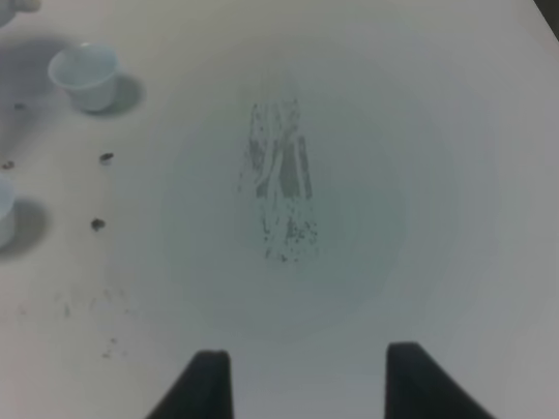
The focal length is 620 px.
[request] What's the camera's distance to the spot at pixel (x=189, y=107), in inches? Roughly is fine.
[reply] About 21 in.
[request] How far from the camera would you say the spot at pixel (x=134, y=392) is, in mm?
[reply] About 373 mm.
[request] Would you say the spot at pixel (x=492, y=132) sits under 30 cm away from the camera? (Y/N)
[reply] N.
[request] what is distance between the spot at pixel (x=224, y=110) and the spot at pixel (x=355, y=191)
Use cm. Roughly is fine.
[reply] About 14 cm.
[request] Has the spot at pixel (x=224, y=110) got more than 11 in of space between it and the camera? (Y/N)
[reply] Y.
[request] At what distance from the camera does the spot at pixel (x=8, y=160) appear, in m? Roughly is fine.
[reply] About 0.50 m.
